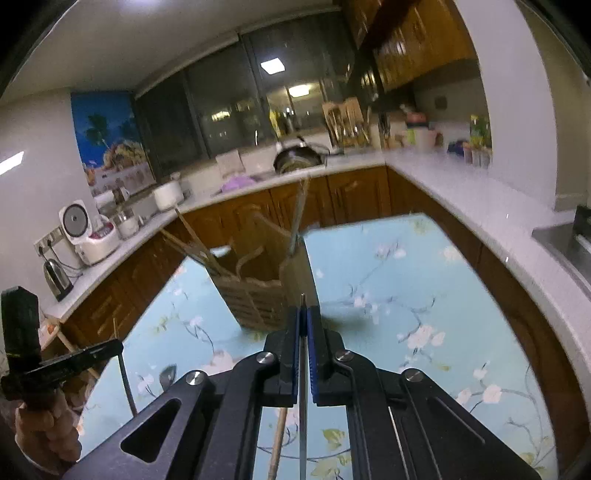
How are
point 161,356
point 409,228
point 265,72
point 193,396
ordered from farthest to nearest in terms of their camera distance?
point 265,72 > point 409,228 > point 161,356 > point 193,396

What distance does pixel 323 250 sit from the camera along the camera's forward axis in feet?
1.83

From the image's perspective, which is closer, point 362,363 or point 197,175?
point 362,363

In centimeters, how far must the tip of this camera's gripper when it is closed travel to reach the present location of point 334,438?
18.8

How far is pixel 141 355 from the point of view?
1.202 ft

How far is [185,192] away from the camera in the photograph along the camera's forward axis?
1918mm

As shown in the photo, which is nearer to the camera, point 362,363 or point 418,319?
point 362,363

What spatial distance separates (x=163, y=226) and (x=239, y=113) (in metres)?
1.21

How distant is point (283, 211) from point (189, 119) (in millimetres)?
1478

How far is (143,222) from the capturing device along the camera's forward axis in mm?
1410

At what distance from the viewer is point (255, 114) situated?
5.623ft

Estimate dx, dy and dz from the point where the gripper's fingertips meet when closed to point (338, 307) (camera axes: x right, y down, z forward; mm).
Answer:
(65, 57, 250)

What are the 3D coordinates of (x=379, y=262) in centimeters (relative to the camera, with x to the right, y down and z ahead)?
(16.6, 1.9, 45.8)

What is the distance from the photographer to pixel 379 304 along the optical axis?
1.176 ft

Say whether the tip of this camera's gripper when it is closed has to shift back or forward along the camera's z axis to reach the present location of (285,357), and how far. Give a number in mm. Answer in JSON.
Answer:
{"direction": "back", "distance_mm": 54}

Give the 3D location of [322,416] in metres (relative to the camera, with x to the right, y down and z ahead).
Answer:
(0.027, 0.197, 0.222)

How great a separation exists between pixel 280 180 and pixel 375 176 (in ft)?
1.85

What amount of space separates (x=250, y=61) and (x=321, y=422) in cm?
232.1

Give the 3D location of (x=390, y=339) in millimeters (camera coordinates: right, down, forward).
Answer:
(131, 124, 293)

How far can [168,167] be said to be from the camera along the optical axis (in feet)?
6.57

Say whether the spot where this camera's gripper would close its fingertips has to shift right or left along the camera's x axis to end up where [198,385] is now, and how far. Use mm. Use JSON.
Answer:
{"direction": "left", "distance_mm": 32}

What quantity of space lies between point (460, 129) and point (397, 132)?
1.782ft

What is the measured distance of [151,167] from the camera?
194.6 cm

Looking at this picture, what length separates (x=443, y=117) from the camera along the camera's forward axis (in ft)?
3.74

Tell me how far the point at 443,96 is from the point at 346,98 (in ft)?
2.72

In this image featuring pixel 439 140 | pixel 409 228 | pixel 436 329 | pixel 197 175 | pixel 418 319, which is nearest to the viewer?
pixel 436 329

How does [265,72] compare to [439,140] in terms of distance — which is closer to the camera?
[439,140]
